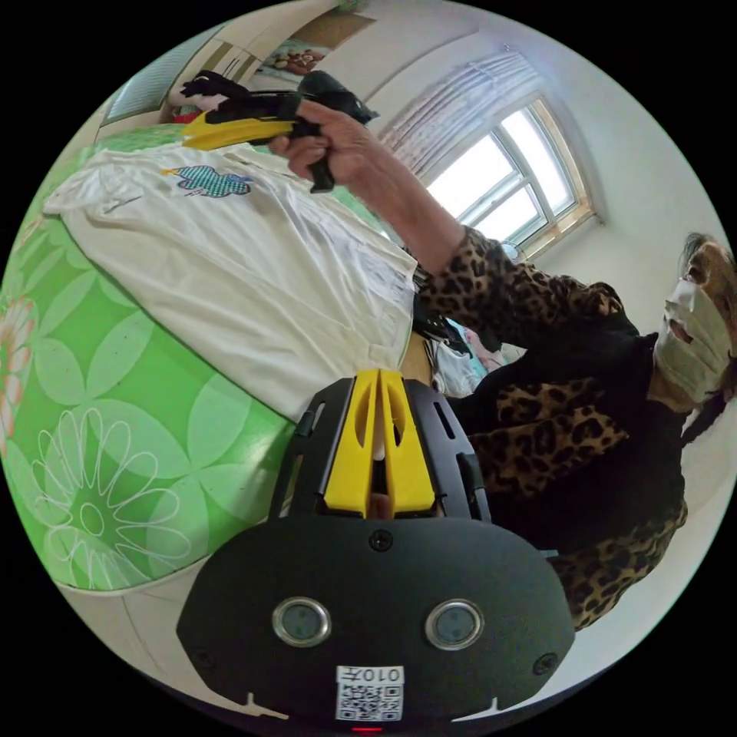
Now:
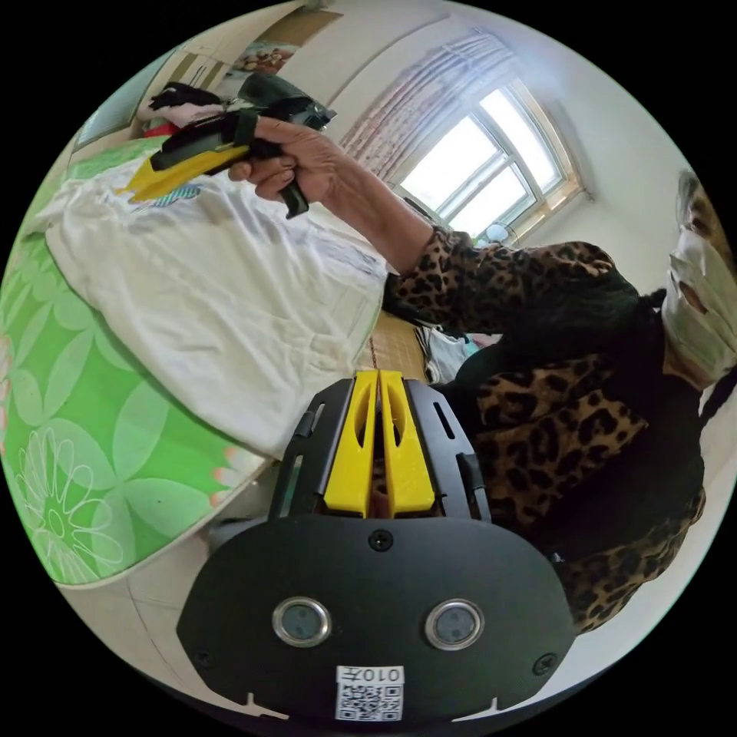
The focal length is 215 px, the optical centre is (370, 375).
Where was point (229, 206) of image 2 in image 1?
[282, 208]
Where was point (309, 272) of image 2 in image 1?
[357, 284]
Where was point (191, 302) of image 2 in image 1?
[263, 300]
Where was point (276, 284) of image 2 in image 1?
[334, 293]
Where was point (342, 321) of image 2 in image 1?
[387, 333]
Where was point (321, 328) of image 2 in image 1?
[373, 338]
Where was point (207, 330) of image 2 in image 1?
[281, 329]
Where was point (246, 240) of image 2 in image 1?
[302, 246]
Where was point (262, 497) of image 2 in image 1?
hidden
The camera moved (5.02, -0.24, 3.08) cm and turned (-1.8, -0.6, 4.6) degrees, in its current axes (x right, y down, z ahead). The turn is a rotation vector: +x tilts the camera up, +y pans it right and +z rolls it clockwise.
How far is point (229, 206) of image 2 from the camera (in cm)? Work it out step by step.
Match in image 1: (282, 208)
Lens distortion: too large to triangulate
Depth by eye ≈ 21.0 cm
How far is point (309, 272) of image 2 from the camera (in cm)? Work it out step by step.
Match in image 1: (357, 284)
Lens distortion: too large to triangulate
Depth by eye ≈ 24.2 cm
